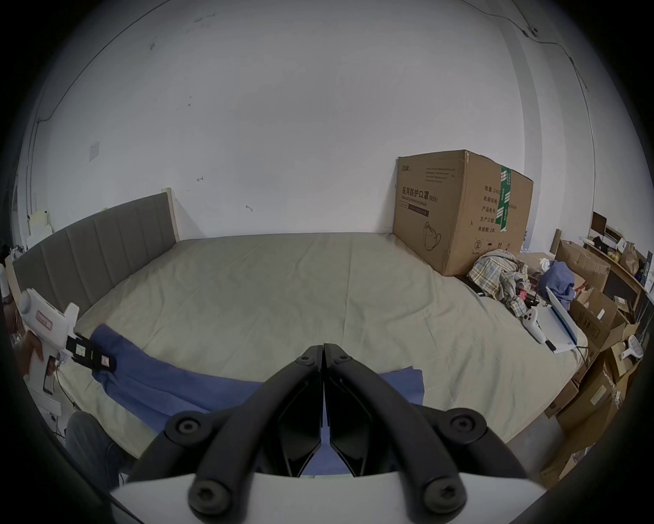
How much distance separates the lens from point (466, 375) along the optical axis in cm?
29.2

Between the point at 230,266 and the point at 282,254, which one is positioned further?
the point at 282,254

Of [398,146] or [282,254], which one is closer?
[282,254]

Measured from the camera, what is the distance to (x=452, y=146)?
100.5 cm

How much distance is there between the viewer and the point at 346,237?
1.100 meters

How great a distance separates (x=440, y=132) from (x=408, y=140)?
10.68 inches

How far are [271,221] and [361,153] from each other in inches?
27.54

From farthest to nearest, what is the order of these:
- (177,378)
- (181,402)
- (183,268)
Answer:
(183,268) → (177,378) → (181,402)

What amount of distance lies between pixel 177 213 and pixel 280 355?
1.306 metres

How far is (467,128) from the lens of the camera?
3.046 ft

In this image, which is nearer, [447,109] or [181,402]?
[181,402]

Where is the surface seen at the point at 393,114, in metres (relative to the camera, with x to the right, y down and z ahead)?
(0.408, -0.914, 0.923)

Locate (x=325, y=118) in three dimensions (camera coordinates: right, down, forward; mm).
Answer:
(-8, -838, 934)

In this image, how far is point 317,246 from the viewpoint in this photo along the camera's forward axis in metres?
0.967

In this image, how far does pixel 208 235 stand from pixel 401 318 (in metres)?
1.273

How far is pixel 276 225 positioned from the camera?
3.897 ft

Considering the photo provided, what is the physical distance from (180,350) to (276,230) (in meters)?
0.954

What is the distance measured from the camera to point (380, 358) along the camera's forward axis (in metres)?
0.365

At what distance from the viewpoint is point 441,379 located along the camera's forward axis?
0.296 m

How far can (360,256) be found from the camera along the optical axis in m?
0.850

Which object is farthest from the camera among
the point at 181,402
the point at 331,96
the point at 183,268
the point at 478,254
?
the point at 331,96

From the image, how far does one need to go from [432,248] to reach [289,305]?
65.4cm

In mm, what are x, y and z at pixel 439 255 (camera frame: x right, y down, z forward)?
(474, -28, 727)
